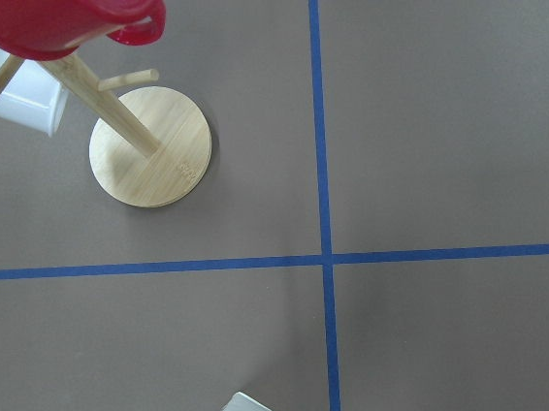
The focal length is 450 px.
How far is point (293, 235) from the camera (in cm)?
44.8
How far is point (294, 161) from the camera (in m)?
0.458
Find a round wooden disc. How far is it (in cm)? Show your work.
Pixel: (156, 179)
Endpoints: (109, 192), (194, 103)
Size in pixels = sqrt((194 - 109)**2 + (192 - 103)**2) = 123 px
True size ~ 12.6 cm
Depth = focal length * true size / size in pixels = 450 * 12.6 / 123 = 46.1 cm
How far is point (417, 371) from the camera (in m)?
0.420
